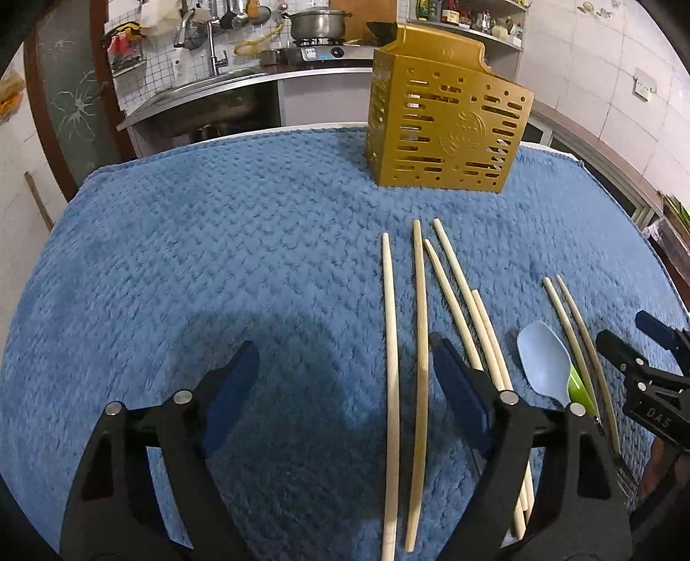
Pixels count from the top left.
| point (356,118) distance from lens (centimetres) | 105.7 |
| farther from camera (point (425,106) vs point (296,387)) | point (425,106) |
| distance from camera to point (189,401) (centimetres) | 6.7 |
| point (438,231) to point (356,118) straight line (centimetres) | 108.4 |
